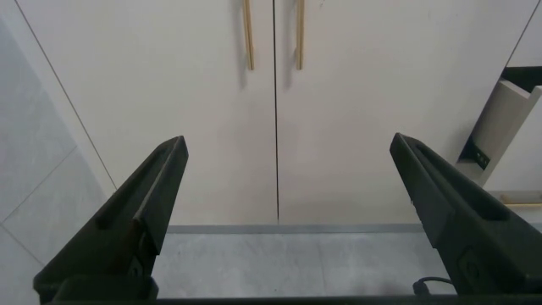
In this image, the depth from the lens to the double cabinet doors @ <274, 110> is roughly 529 millimeters.
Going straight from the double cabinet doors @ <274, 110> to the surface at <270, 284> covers 465 millimeters.
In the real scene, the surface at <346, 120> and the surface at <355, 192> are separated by 209 millimeters, point to point.
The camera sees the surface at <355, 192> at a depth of 668 millimeters.
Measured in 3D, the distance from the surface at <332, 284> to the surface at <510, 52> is 620 millimeters.
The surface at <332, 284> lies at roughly 724 millimeters from the camera.
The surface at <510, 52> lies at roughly 452 millimeters from the camera.
